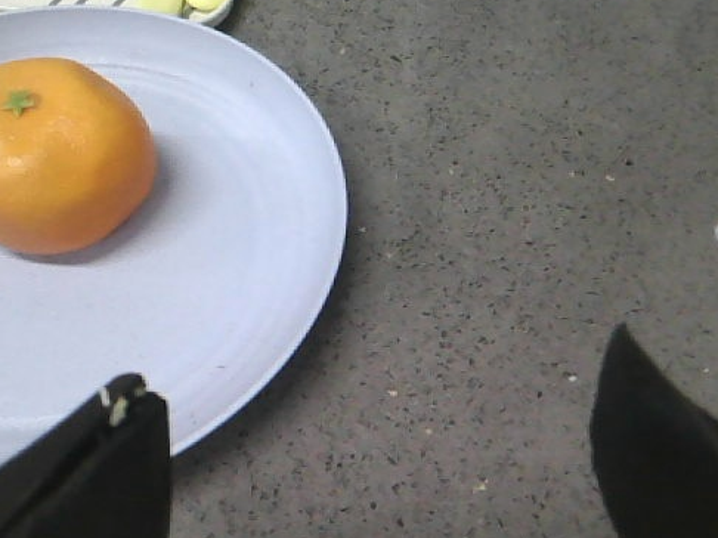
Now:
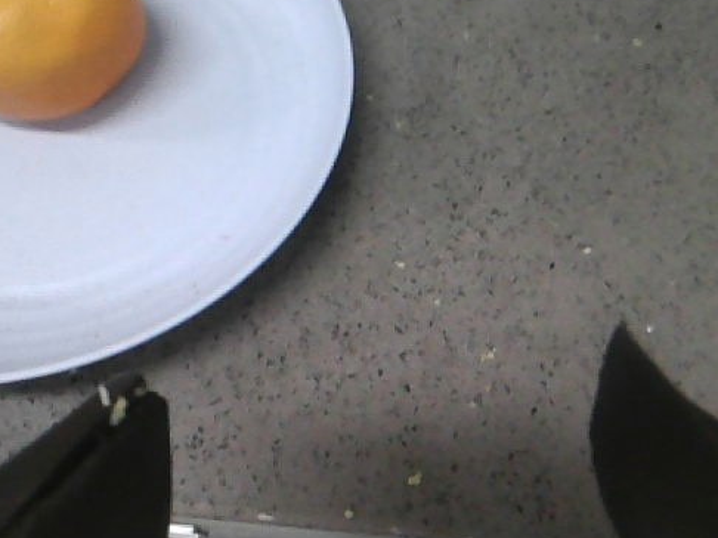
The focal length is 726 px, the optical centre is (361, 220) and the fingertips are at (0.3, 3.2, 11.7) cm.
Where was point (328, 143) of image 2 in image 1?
[323, 274]
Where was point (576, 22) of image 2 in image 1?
[553, 160]
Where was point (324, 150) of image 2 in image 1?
[319, 280]
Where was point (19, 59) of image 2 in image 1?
[39, 198]
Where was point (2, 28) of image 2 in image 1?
[26, 170]
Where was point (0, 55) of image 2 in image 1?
[22, 194]
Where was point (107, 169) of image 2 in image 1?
[113, 300]
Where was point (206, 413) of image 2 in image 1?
out of view
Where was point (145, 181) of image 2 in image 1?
[149, 312]
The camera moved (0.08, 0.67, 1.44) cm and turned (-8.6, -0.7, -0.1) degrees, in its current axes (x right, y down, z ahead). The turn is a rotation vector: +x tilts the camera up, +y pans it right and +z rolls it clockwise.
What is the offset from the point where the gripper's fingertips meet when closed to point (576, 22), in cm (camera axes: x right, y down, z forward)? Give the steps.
In image 1: (553, 160)
Lens distortion: small, but the point shifts too little to triangulate reliably
Depth ≈ 31.4 cm
Right of the camera = (x - centre x) × depth / focal length = (576 - 361) × 31.4 / 726 = 9.3 cm
Down from the camera = (y - centre y) × depth / focal length = (22 - 220) × 31.4 / 726 = -8.6 cm
Offset = (right, down, depth) - fingertips = (9.3, -8.6, 31.4) - (0.3, 3.2, 11.7) = (9.0, -11.8, 19.7) cm
Is that point where the fingertips would close? no
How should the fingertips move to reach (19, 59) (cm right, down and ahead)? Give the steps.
In image 1: (39, 198)
Lens distortion: small, but the point shifts too little to triangulate reliably
Depth ≈ 22.8 cm
Right of the camera ≈ -10.6 cm
Down from the camera ≈ -5.0 cm
Offset = (right, down, depth) - fingertips = (-10.6, -5.0, 22.8) - (0.3, 3.2, 11.7) = (-10.9, -8.2, 11.1) cm
Is that point where the fingertips would close? no
